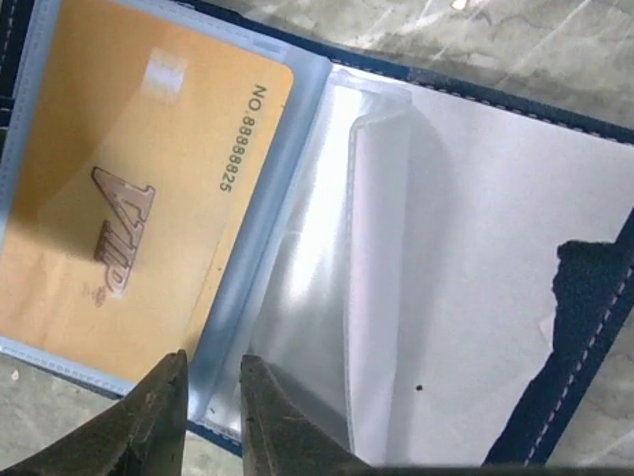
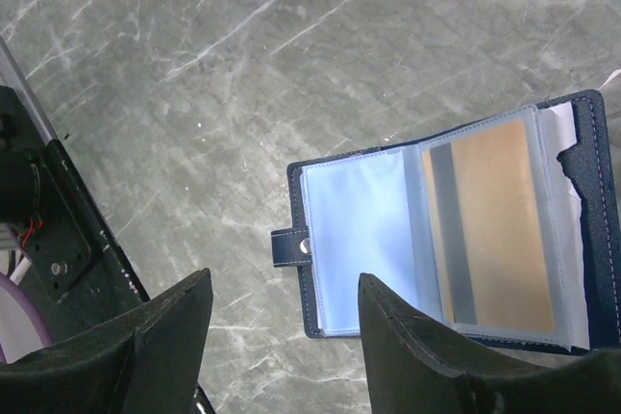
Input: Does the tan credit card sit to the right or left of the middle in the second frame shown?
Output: right
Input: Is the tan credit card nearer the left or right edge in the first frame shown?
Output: left
